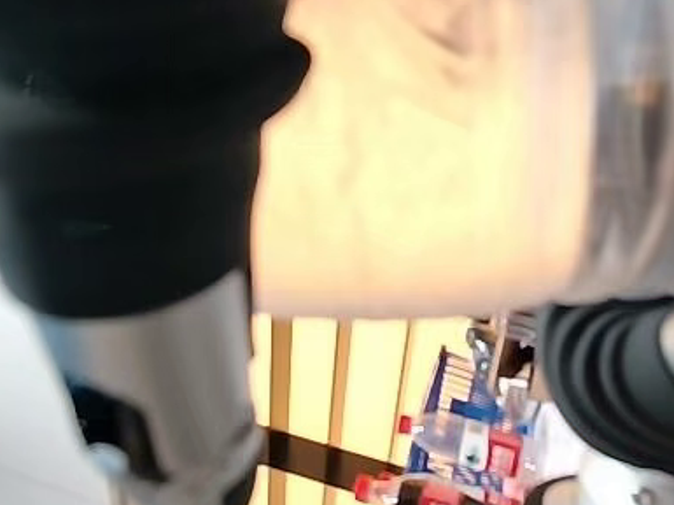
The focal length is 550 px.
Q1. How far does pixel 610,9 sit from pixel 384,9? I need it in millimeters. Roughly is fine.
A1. 39

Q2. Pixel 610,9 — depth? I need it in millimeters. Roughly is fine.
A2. 88

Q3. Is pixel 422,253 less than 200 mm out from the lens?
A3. Yes.

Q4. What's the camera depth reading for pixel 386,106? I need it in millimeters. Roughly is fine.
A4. 102

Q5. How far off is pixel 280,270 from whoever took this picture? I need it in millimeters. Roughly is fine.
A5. 119

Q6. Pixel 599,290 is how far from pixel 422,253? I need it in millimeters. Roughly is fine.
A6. 38

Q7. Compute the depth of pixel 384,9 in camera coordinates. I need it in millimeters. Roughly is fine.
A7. 98

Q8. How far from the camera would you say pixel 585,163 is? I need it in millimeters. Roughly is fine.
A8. 96

